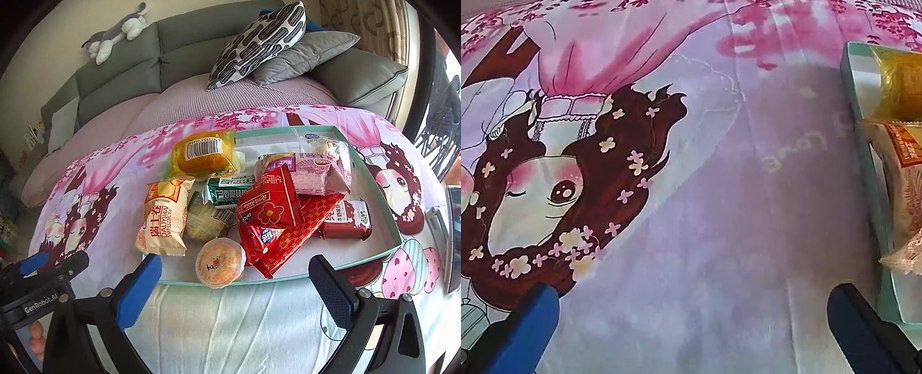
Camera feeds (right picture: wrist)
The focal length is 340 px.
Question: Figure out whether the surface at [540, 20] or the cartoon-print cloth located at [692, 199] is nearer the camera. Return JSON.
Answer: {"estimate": "cartoon-print cloth located at [692, 199]"}

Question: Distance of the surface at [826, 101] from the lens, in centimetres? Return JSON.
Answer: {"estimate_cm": 25.6}

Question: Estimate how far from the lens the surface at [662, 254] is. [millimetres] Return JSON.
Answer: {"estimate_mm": 205}

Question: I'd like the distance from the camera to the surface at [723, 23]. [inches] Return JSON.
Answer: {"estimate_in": 12.7}

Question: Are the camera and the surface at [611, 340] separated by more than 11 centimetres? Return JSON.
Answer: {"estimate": true}

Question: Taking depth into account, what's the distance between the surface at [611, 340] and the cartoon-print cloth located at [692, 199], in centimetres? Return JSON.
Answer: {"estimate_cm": 10.3}

